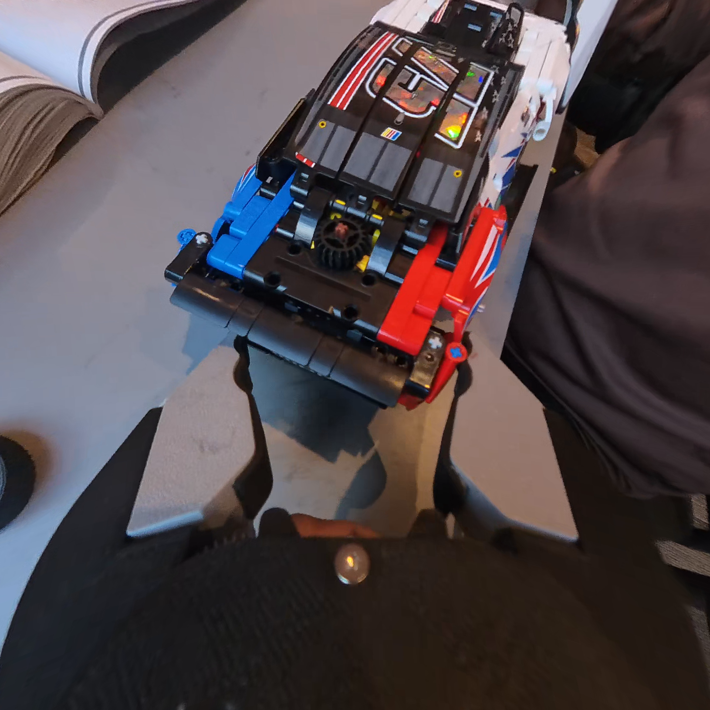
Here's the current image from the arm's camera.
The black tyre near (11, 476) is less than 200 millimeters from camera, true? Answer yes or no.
yes
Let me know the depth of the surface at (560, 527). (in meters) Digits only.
0.059
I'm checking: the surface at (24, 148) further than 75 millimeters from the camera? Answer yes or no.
yes
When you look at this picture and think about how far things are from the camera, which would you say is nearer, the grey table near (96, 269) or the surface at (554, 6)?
grey table near (96, 269)
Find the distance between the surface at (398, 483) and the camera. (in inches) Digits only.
6.3
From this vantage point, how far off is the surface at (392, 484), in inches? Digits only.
6.3
